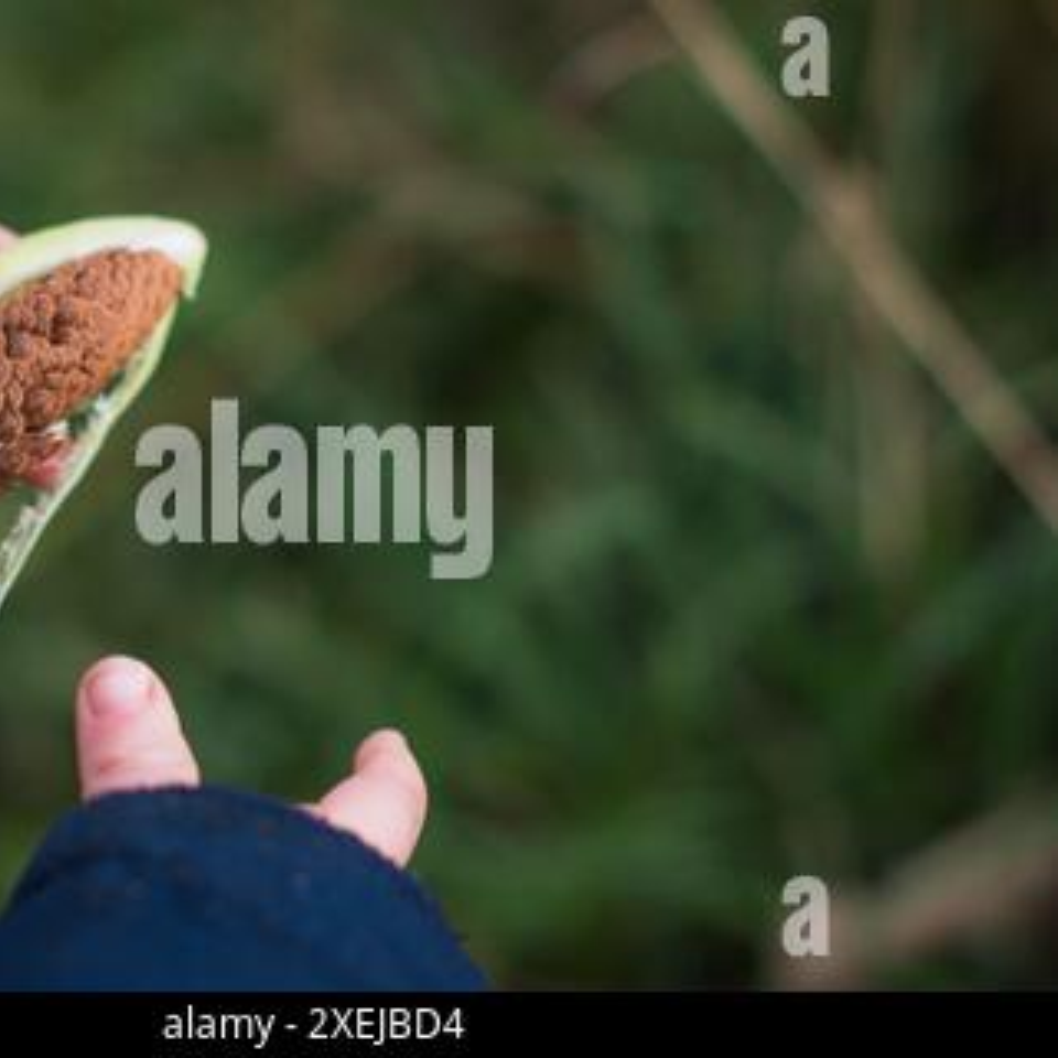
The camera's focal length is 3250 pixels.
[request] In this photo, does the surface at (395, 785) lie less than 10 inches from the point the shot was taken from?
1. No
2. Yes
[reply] 1
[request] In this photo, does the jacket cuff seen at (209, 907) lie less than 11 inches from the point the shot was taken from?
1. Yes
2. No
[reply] 2
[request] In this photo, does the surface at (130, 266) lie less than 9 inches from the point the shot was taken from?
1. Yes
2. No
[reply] 2
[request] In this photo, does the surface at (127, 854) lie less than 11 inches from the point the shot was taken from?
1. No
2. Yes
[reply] 1
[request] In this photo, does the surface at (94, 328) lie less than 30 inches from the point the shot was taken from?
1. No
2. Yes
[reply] 2
